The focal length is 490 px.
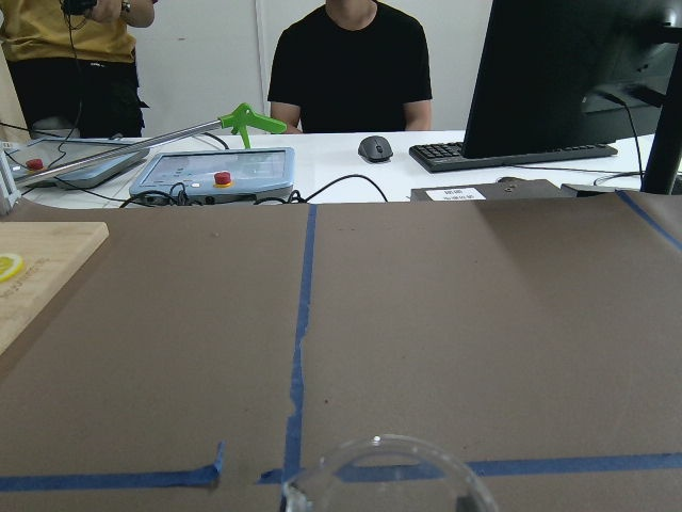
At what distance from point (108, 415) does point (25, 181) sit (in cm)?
74.9

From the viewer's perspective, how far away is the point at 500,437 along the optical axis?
1.039ft

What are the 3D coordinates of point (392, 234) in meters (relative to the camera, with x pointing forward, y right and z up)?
(0.565, 0.058, 0.023)

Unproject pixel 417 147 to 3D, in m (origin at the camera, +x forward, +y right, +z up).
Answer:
(1.108, 0.168, 0.240)

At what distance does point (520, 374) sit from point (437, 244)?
0.204 meters

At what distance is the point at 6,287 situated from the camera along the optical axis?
442 millimetres

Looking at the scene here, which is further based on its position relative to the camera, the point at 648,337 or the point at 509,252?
the point at 509,252

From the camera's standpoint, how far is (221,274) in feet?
1.616

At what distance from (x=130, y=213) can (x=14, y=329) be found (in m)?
0.243

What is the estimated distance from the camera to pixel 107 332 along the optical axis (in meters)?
0.414

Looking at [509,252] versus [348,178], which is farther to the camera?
[348,178]

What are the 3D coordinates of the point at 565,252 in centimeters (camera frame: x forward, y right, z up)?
(52.4, 23.7, 0.2)

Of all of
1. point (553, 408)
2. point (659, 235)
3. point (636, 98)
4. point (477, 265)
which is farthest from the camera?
point (636, 98)

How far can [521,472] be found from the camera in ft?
0.967

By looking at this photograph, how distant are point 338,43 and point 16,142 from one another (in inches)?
35.11

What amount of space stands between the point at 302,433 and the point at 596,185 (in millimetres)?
845

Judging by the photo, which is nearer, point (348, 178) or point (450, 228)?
point (450, 228)

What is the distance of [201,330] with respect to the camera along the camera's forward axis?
1.366ft

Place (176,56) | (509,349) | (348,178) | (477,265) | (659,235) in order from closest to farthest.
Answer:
1. (509,349)
2. (477,265)
3. (659,235)
4. (348,178)
5. (176,56)

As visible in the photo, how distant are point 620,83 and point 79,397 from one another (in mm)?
762

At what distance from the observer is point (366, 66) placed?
1443 mm

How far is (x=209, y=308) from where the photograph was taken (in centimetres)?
44.2

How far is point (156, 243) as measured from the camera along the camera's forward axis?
0.550 m
